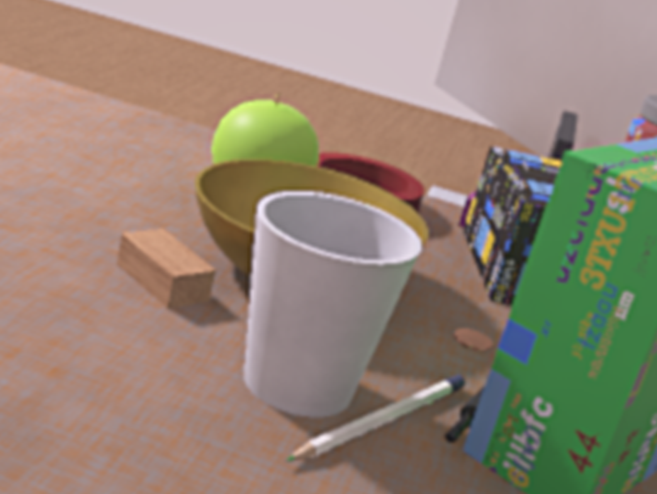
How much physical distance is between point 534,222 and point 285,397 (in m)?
0.254

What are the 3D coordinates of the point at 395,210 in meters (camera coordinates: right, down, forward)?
(0.046, -0.025, 0.700)

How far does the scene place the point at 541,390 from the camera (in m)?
0.486

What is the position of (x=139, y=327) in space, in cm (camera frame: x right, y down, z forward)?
(-10.6, 4.5, 55.7)

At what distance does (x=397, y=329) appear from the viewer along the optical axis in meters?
0.633

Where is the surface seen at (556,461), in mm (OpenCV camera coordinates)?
(107, 101, 487)

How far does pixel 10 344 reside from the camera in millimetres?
508

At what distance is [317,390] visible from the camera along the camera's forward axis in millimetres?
507

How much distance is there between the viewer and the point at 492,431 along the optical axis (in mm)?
508

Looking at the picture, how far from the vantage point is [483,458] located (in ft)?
1.686

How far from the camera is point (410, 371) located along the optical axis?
0.587 m

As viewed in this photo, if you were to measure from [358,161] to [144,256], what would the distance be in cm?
30.7

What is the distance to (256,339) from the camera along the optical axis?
0.510m

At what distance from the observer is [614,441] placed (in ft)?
1.545
